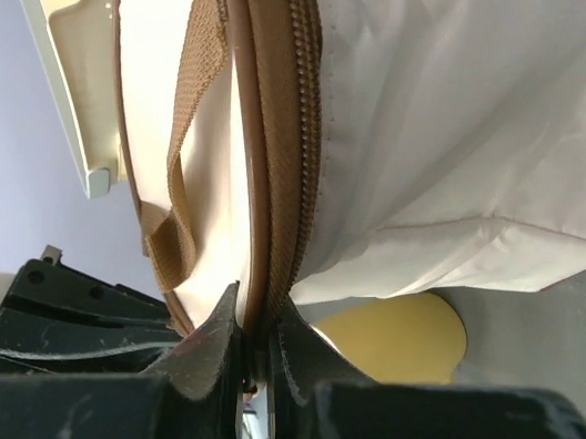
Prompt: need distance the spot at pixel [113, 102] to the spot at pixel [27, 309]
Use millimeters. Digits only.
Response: 225

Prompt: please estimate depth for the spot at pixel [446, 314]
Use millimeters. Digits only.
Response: 312

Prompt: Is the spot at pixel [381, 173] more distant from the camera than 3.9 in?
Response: yes

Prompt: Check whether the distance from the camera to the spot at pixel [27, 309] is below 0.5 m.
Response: yes

